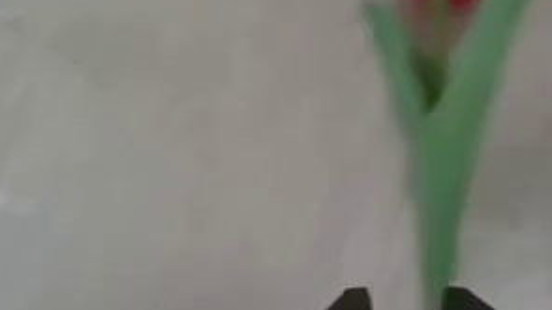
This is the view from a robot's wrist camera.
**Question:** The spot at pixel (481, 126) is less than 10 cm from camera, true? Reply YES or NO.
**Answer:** NO

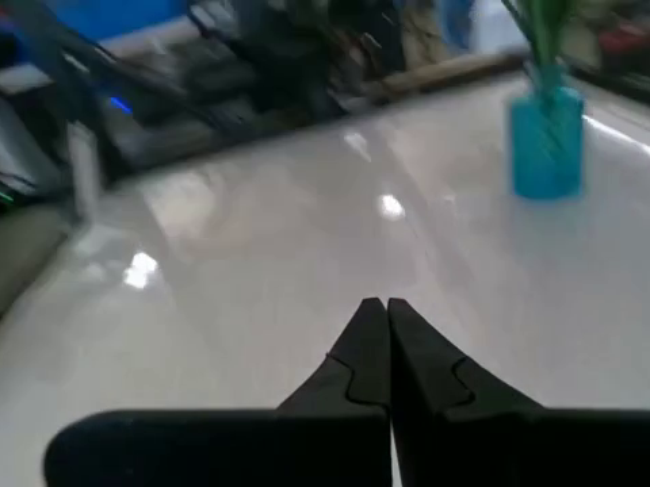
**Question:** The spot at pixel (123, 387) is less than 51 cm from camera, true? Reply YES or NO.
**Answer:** YES

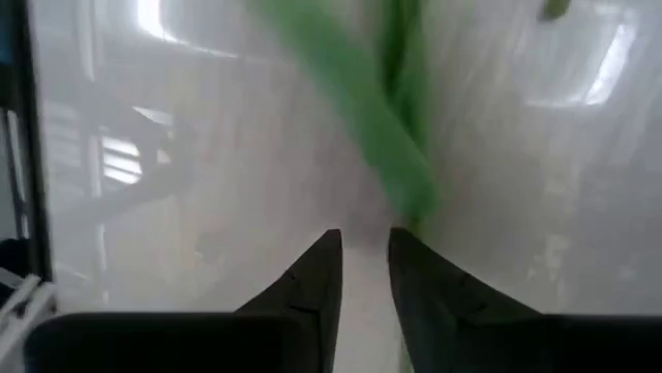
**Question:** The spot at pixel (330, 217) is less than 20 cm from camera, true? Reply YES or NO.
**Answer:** YES

